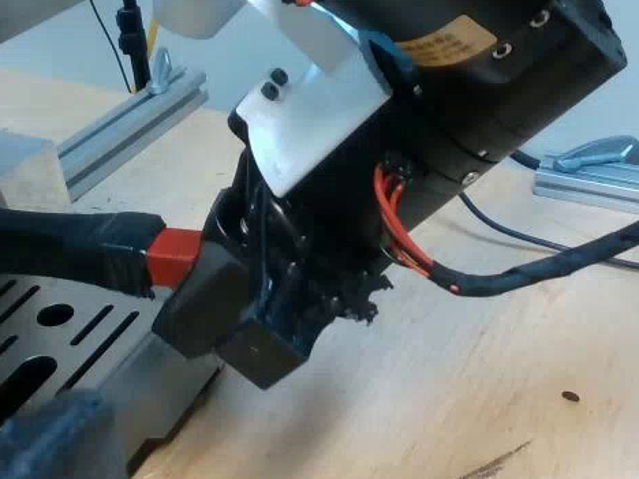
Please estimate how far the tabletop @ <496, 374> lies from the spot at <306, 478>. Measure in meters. 0.130m.
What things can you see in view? A black robotic gripper, a black and red handle, cables, a slotted plate, silver rails and a wooden surface.
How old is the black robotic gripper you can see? I can't tell its age from this photo.
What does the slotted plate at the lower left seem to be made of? It seems to be made of metal.
